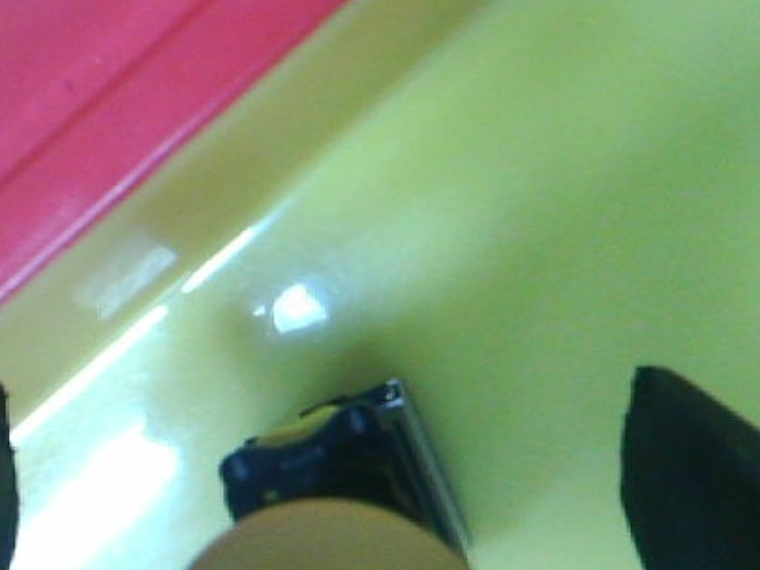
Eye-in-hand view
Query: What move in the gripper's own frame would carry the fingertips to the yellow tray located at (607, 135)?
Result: 4.9 cm to the right, 2.2 cm up, 6.2 cm forward
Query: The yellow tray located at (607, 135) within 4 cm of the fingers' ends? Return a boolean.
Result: false
